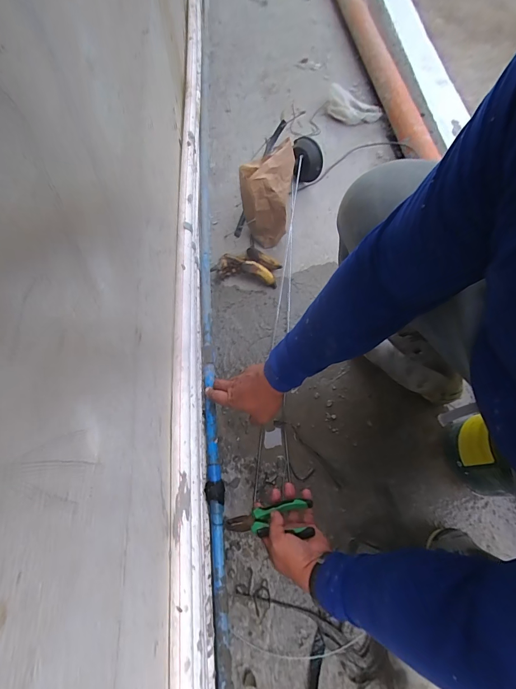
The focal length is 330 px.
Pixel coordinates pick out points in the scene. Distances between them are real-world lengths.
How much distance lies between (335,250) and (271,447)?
22.16 inches

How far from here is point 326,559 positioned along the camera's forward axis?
18.69 inches

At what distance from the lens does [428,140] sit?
1.02m

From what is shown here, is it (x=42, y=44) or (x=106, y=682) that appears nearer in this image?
(x=42, y=44)

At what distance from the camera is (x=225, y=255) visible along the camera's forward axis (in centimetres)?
88.3

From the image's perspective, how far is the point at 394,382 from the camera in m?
0.77

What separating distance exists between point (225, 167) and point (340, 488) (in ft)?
3.14

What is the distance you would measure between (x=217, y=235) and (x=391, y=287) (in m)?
0.68

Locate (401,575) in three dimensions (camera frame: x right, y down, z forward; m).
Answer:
(0.156, 0.250, 0.360)

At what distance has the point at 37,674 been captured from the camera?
13.4 cm

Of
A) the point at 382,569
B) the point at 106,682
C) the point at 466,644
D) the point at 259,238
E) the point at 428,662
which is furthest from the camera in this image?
the point at 259,238

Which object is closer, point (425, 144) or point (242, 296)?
point (242, 296)

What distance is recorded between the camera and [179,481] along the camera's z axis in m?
0.43

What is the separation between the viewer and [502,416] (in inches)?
12.69

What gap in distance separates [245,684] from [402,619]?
41.4cm

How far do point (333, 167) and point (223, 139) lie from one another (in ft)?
1.22

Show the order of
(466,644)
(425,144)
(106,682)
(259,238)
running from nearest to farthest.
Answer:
(106,682), (466,644), (259,238), (425,144)

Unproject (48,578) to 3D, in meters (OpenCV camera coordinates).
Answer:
(-0.091, 0.102, 0.145)

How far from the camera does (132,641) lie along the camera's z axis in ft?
0.88

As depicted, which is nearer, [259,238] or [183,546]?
[183,546]

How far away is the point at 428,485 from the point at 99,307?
2.381 ft

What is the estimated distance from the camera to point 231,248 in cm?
92.9

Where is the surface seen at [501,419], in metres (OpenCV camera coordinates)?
(0.238, 0.073, 0.324)
